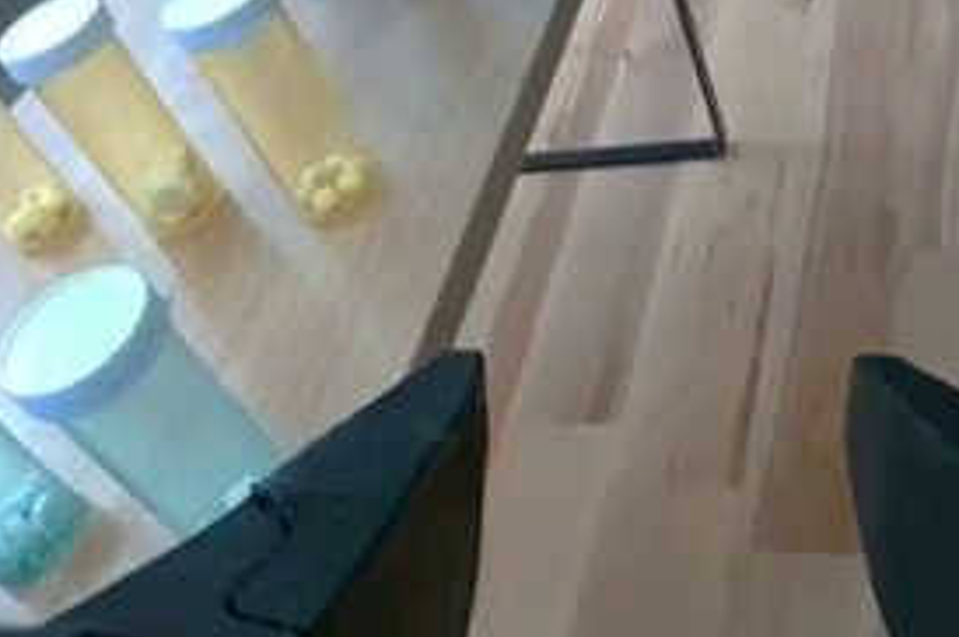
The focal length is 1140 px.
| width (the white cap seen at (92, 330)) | 2.5 centimetres |
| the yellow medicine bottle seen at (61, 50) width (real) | 2.3 centimetres |
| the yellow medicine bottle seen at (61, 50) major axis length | 6.3 centimetres |
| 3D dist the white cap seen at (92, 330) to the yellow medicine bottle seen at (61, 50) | 10.8 centimetres |
